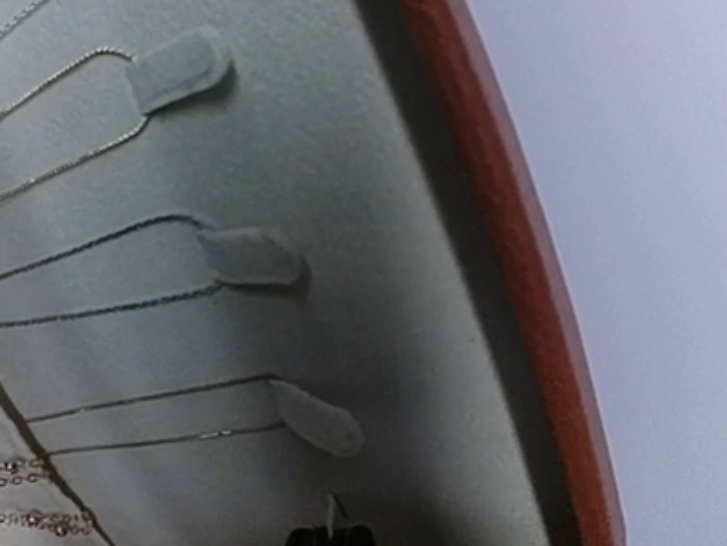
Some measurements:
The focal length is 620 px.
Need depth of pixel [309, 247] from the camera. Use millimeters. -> 84 millimeters.
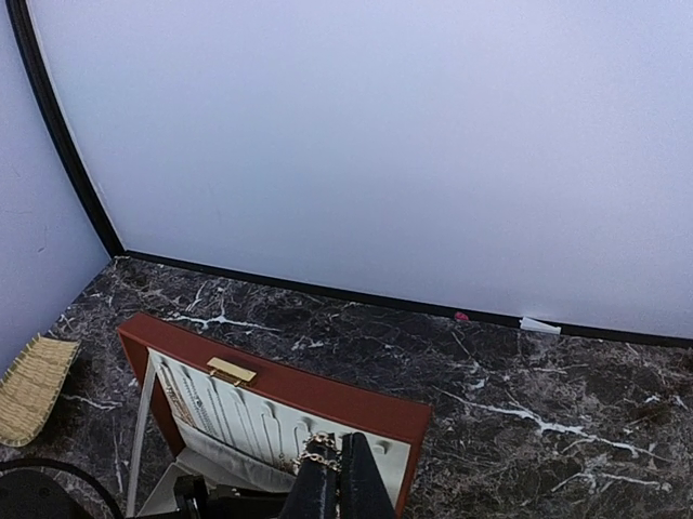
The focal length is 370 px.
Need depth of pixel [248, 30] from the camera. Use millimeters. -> 364 millimeters.
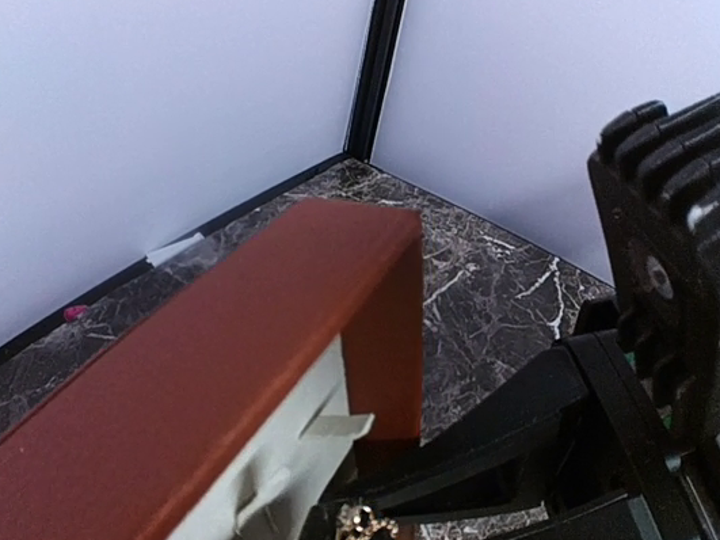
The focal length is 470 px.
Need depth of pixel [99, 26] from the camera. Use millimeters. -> 262 millimeters.
